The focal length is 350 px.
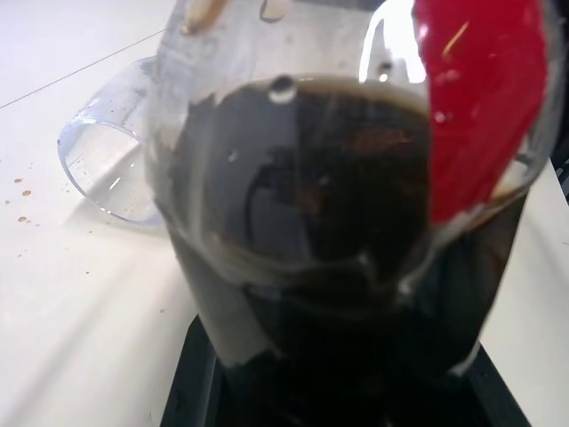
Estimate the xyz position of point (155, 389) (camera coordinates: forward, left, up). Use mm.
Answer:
(122, 45, -60)

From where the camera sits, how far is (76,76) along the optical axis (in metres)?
0.281

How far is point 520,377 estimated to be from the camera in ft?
0.416

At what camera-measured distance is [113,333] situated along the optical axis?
13.5cm

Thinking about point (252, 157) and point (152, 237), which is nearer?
point (252, 157)

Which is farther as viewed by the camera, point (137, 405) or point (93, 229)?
point (93, 229)

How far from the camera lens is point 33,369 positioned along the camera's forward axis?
0.124 meters

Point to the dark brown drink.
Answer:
(330, 205)

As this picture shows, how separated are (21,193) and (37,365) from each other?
104 mm

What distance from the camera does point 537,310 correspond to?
5.80 inches

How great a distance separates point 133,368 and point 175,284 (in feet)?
0.124

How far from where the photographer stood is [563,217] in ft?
0.619

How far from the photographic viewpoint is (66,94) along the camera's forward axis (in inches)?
10.20

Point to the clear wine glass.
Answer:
[107,169]

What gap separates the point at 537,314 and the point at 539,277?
0.076 ft

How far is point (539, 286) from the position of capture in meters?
0.156

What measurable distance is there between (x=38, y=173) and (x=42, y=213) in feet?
0.114

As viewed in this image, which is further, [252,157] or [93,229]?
[93,229]

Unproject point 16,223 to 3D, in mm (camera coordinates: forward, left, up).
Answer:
(171, 131, -3)
